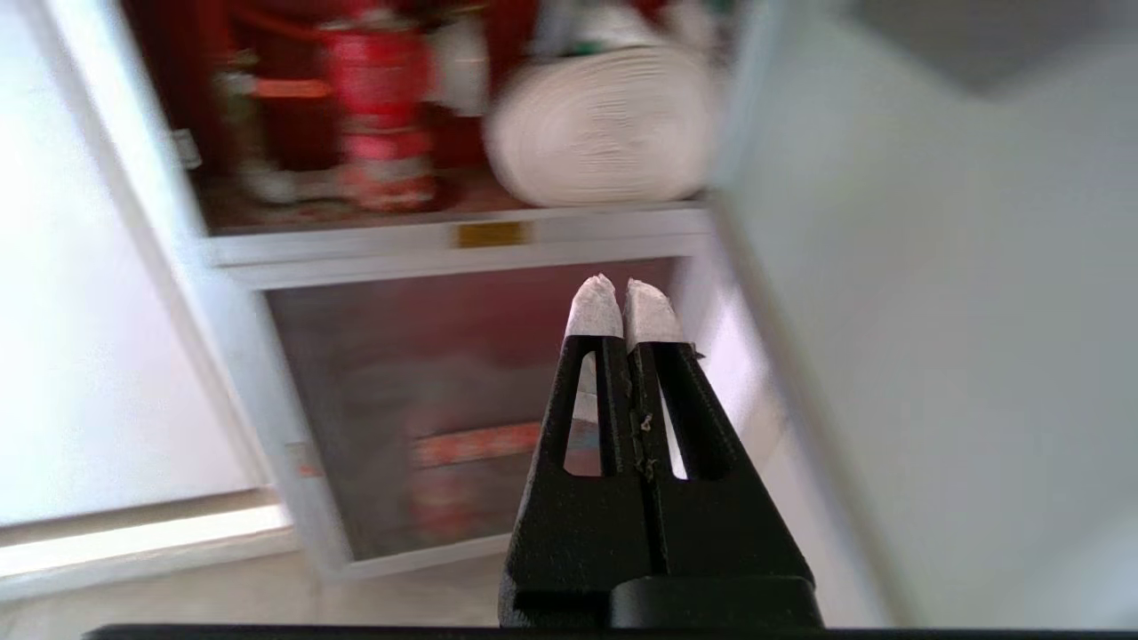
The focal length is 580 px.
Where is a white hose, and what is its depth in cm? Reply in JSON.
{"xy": [602, 118], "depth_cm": 66.3}
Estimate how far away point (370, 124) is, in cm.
62.4
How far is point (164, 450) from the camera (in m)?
1.08
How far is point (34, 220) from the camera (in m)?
0.75
